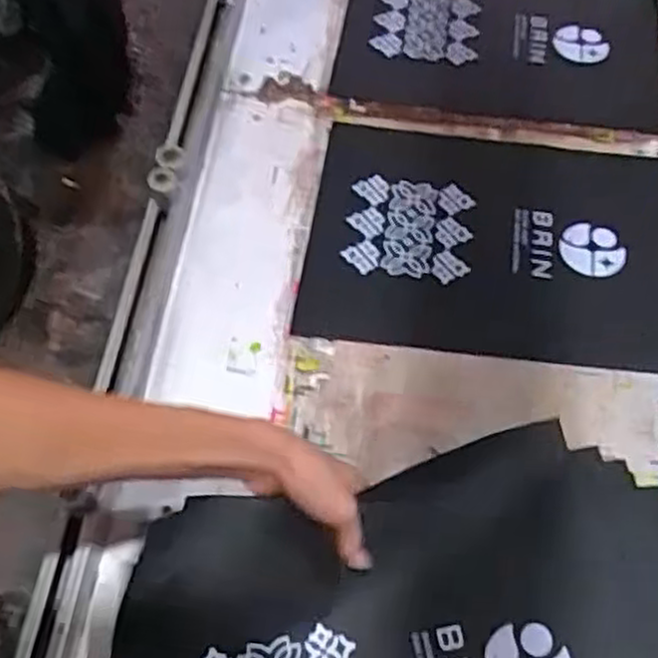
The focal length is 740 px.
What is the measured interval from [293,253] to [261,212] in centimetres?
6.5

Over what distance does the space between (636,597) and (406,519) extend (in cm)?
21.4

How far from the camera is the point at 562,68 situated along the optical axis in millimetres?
1040

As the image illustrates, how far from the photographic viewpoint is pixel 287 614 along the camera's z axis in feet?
1.918

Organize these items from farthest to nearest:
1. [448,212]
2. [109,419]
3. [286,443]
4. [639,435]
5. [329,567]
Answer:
[448,212] > [639,435] > [329,567] > [286,443] > [109,419]

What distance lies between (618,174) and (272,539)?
0.628 m

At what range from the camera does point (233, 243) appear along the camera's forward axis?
33.58 inches

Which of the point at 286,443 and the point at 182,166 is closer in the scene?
the point at 286,443

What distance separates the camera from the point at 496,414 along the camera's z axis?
71.0 centimetres

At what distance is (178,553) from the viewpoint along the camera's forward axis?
59.0 centimetres

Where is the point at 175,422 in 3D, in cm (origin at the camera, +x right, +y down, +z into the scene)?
(-10.0, 6.3, 49.9)

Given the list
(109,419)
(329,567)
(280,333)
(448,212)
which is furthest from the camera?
(448,212)

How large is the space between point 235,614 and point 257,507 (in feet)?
0.293

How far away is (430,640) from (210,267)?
453mm

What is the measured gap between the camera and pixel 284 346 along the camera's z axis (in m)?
0.775

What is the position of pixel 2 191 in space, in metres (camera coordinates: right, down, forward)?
(-0.664, -0.273, 1.660)

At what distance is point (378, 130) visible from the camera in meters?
0.952

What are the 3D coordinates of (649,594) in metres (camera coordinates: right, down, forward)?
(0.280, 0.232, 0.604)

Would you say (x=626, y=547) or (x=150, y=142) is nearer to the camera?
(x=626, y=547)

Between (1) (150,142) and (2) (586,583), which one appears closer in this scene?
(2) (586,583)

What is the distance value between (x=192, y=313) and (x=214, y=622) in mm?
328

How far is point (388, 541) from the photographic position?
2.023 feet

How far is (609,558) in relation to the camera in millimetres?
616
